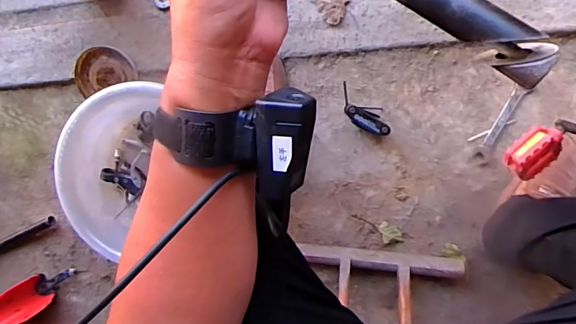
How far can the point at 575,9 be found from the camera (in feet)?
2.436

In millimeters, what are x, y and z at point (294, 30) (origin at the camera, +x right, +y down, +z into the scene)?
(11, -250, 796)

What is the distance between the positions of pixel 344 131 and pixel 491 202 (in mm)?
306

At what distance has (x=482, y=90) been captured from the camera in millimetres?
805

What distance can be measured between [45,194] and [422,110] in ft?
2.865

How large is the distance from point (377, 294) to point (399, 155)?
0.292 meters

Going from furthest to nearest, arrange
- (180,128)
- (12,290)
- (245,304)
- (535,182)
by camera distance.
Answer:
1. (12,290)
2. (535,182)
3. (245,304)
4. (180,128)

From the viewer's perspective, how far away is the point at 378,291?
2.895 feet

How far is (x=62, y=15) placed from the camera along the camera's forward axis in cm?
86.0

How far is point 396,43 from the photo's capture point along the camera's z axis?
78.3 cm

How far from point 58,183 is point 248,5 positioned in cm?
74.3

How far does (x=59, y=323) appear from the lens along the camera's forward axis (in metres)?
0.998

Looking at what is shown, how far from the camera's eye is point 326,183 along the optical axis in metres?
0.866

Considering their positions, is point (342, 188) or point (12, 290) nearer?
point (342, 188)

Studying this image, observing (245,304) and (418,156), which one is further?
(418,156)

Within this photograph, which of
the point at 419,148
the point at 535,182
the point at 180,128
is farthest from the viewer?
the point at 419,148

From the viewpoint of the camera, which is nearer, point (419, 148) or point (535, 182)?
point (535, 182)

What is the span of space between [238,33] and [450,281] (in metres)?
0.778

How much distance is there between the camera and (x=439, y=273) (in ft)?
2.725

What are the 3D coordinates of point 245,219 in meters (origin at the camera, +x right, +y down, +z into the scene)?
(-0.032, 0.043, 0.311)

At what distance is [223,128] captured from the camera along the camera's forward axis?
27.1 cm

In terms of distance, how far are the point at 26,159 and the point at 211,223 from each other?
3.030 feet

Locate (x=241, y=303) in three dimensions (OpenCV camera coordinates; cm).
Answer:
(-3.7, 11.2, 32.9)
